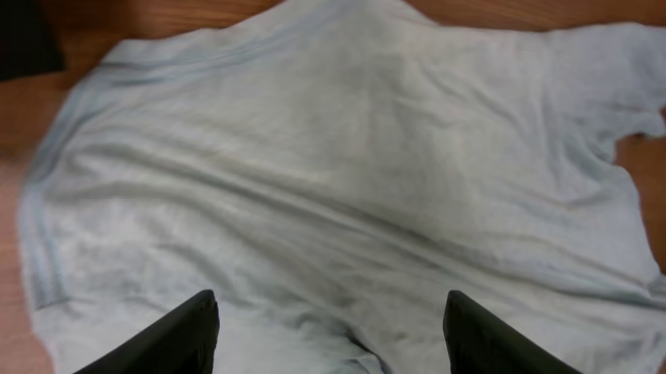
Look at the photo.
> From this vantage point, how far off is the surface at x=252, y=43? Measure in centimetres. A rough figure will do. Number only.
19
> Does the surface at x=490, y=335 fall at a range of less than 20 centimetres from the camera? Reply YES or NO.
YES
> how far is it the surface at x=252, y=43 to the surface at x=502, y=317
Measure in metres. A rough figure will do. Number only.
0.31
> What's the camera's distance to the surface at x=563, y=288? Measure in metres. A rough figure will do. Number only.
0.34
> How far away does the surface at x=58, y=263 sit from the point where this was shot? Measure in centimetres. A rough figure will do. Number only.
17
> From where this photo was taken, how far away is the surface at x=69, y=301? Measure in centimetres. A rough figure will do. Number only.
18
